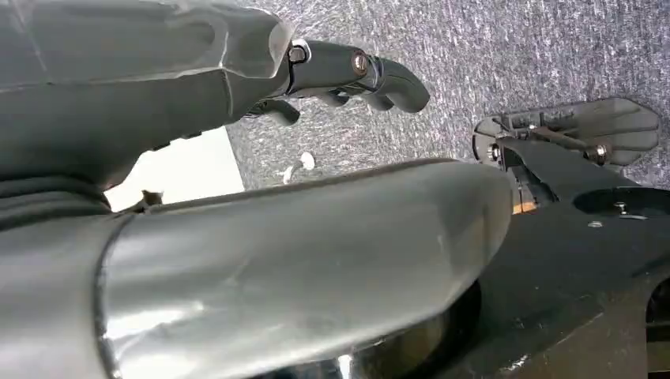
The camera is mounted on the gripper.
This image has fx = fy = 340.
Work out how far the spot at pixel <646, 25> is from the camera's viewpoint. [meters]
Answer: It's about 0.396m away.
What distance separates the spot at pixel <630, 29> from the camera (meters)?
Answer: Depth: 0.406m.
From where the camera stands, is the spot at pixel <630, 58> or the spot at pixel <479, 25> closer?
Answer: Should be the spot at pixel <630, 58>.
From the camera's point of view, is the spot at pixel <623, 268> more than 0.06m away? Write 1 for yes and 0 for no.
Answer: 1
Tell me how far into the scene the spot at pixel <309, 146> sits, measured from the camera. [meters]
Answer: It's about 0.829m away.
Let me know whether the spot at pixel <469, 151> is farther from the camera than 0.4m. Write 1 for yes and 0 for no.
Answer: 1
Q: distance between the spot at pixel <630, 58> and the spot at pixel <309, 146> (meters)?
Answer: Approximately 0.605m.
